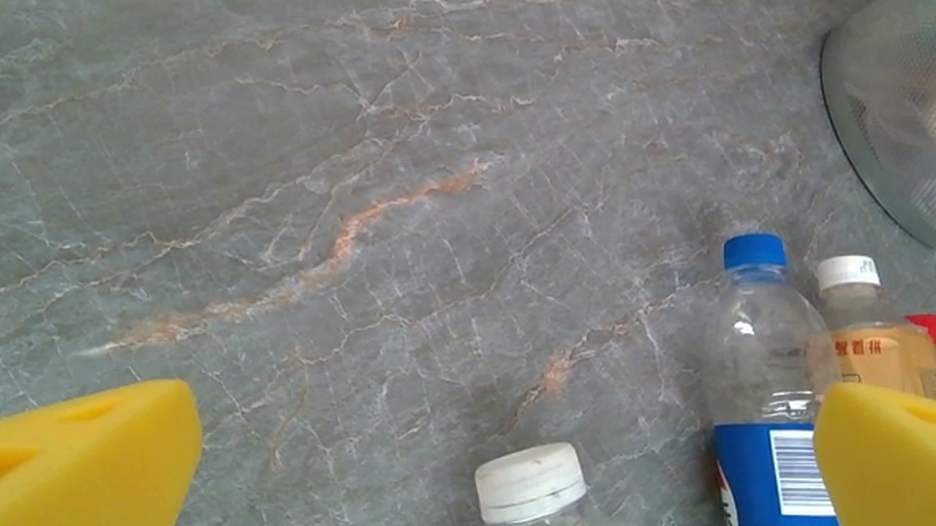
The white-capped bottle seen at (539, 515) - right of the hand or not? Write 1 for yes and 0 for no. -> 1
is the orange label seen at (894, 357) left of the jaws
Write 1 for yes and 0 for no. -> 0
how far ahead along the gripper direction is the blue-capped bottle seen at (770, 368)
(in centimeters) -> About 15.3 centimeters
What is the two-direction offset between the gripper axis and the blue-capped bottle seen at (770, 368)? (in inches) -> 4.8 inches to the right; 5.2 inches down
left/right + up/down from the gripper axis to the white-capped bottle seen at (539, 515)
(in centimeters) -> 1.2 centimeters to the right; 12.8 centimeters down
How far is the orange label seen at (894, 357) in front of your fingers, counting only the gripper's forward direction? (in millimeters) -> About 171 millimeters
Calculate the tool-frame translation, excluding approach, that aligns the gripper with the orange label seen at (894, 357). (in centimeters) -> 19.3 centimeters to the right; 14.0 centimeters down
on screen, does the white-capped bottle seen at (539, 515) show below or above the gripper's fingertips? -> Below
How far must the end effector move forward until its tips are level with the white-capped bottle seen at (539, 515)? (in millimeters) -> About 75 millimeters
